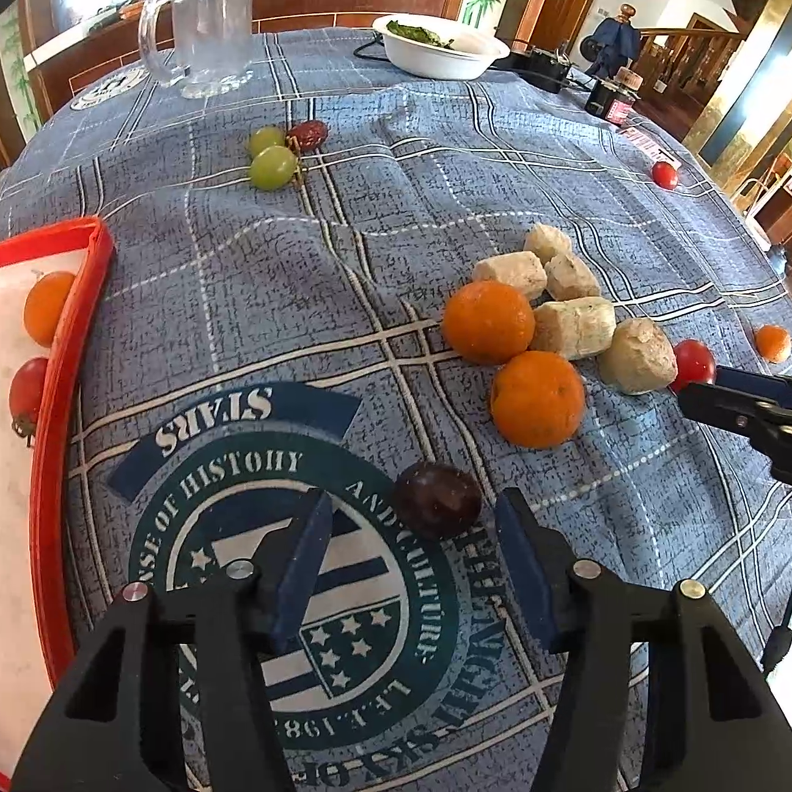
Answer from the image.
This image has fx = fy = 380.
Operator: Moving straight from the camera at a steady speed, which of the dark plum or the red date would be reached later?
Robot: the red date
Operator: Which edge of the image, right or left, should be trimmed inward to remove the dark plum while keeping the red date?
Robot: right
Operator: Cropping in from just one edge, from which edge, bottom or top, would the red date survive longer than the dark plum?
Robot: bottom
Operator: Hauling the red date over to the dark plum, which side of the red date is the leading side, right or left?
Robot: right
